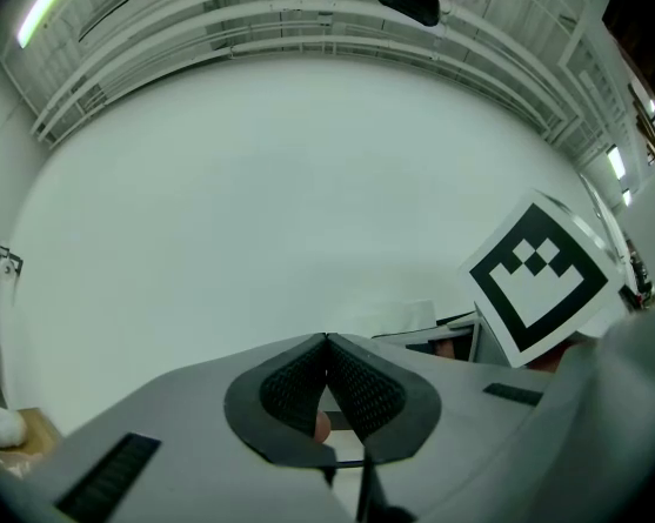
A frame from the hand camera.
How far is pixel (356, 315) located from pixel (199, 261)? [centimetres]
28.5
Say the depth of pixel (396, 237). [centimetres]
31.5
What is the Euclidean distance between pixel (180, 242) and pixel (268, 275)? [centimetres]
20.1
How far from the camera would you say pixel (406, 297) is? [centimetres]
28.0
what depth is pixel (247, 252) at
[centimetres]
28.9
Depth estimate for pixel (199, 261), please. [centimetres]
27.8
